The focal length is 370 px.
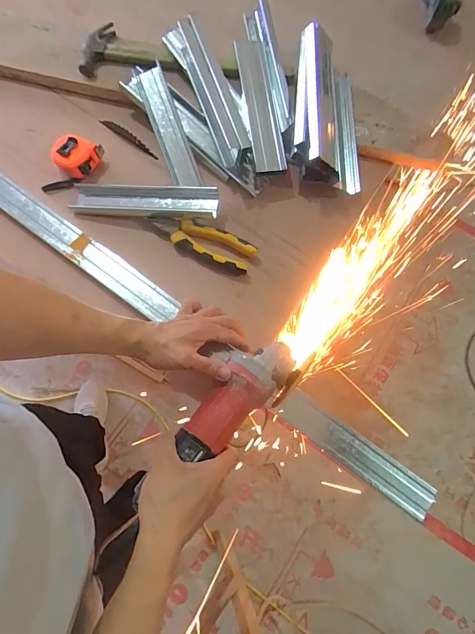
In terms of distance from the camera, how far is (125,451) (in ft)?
3.97

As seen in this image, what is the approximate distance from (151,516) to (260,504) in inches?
35.86

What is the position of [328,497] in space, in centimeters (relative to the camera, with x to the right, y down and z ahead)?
(28.7, 56.9, 115.4)

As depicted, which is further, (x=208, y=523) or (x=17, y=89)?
(x=208, y=523)

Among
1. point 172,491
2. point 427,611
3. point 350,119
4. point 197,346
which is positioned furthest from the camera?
point 427,611

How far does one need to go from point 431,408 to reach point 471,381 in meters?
0.18

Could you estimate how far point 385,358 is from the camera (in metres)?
1.29

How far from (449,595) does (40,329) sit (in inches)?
53.32

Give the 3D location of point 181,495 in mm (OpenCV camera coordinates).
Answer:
(-58, 182, 375)

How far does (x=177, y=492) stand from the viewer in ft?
1.23

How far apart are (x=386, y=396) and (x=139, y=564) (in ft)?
3.71

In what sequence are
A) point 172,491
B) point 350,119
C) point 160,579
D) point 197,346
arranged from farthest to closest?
1. point 350,119
2. point 197,346
3. point 172,491
4. point 160,579

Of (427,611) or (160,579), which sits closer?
(160,579)

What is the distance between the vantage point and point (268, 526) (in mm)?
1143

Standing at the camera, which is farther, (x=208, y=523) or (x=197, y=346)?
(x=208, y=523)

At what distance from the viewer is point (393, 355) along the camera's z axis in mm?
1304

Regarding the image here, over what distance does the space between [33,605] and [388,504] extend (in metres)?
1.19

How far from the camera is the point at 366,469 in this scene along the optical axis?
1.611 feet

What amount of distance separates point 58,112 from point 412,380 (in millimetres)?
1277

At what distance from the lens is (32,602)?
238mm

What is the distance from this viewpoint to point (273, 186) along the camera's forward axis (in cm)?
63.9

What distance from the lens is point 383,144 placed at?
0.65 m

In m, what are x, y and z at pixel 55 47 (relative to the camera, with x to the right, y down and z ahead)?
(-0.336, -0.498, 0.678)
